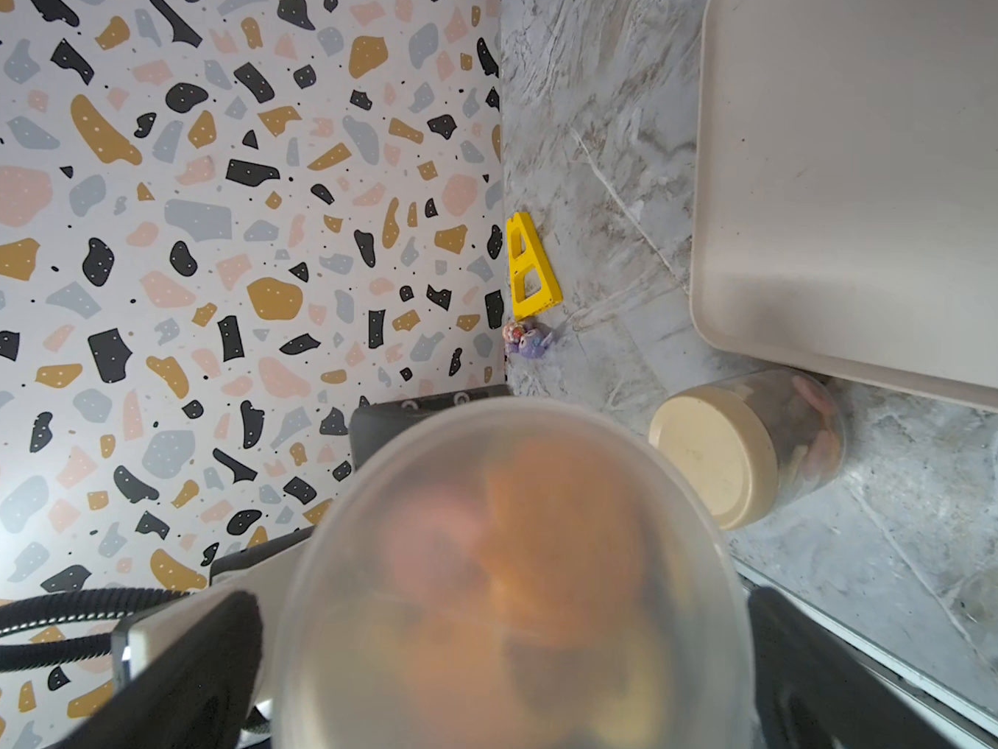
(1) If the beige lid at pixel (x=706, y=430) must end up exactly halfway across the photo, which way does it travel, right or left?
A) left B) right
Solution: A
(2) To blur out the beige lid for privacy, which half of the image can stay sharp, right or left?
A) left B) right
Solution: A
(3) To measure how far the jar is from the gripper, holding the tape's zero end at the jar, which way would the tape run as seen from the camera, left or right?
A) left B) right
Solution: A
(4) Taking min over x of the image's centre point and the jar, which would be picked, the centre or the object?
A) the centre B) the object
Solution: A
